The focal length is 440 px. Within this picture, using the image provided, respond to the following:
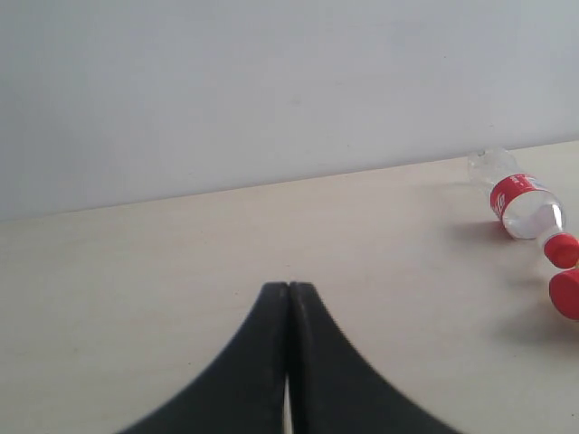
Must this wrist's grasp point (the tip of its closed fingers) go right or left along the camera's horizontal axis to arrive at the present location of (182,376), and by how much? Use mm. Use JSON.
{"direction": "left", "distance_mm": 89}

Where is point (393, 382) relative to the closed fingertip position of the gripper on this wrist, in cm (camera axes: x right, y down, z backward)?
(8.1, 11.3, -23.0)

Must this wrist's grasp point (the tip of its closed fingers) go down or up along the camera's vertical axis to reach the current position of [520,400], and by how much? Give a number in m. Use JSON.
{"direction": "down", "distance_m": 0.117}

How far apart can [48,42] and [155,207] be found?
253 mm

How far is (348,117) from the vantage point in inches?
27.03

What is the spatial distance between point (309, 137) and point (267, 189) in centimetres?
10.4

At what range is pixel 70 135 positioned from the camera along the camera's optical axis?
626mm

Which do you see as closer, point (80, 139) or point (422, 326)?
point (422, 326)

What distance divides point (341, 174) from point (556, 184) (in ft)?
0.99

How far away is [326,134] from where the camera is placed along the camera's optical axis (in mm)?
693

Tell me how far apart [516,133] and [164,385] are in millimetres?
673

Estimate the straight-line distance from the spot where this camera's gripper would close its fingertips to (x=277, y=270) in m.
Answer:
0.38

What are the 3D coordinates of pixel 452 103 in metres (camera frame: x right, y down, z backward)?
(0.259, -0.147, -0.705)

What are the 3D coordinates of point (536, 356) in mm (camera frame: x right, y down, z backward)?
(200, 129, -362)

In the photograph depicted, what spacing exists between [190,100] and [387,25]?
0.30m

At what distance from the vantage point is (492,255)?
0.49 meters

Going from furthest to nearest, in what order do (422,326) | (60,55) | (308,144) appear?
(308,144)
(60,55)
(422,326)

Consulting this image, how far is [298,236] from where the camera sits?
0.55 meters

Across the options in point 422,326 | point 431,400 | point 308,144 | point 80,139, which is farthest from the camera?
point 308,144

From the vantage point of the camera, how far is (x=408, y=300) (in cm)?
43.3

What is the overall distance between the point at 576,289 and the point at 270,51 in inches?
17.95

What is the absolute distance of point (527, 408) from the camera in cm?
32.2

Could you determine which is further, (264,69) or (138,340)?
(264,69)

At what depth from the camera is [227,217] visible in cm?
61.6

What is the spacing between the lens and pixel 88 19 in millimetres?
562

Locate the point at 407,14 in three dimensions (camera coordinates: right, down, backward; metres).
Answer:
(0.167, -0.255, -0.625)

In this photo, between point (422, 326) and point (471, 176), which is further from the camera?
point (471, 176)
